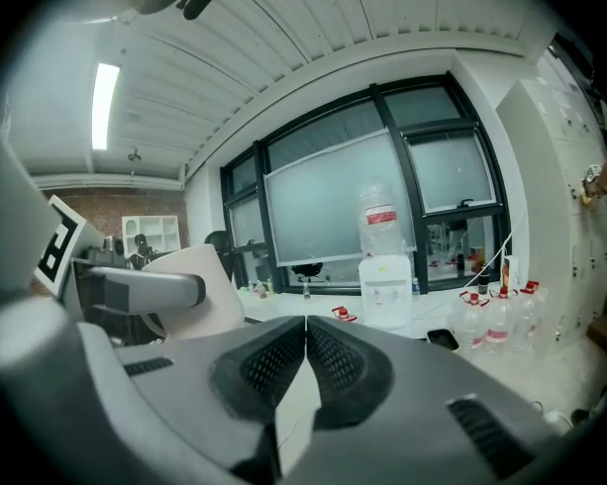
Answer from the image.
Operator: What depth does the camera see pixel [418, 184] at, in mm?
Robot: Around 1071 mm
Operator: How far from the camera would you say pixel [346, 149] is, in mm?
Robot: Around 1402 mm
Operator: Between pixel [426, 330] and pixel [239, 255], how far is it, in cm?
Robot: Around 260.8 cm
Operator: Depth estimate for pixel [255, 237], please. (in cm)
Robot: Around 214.7 cm
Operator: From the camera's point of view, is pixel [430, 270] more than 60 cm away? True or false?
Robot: True
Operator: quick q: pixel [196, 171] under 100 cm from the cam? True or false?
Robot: False
